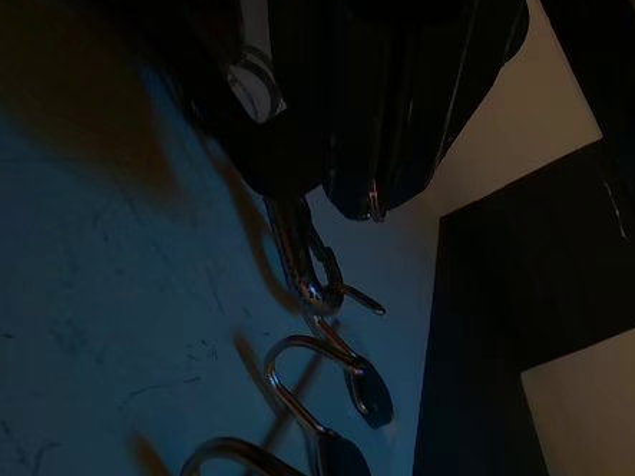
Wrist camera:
From where the picture was taken, the spot at pixel [548, 48] is about 60cm away.
From where the picture was taken, the spot at pixel [217, 406] is about 10cm away.
From where the picture was taken, the spot at pixel [58, 106] is about 10cm away.
From where the picture was taken, the spot at pixel [45, 109] is about 10cm away.
From where the picture was taken, the spot at pixel [119, 172] is about 11cm away.
From where the picture was taken, the spot at pixel [128, 293] is about 9cm away.
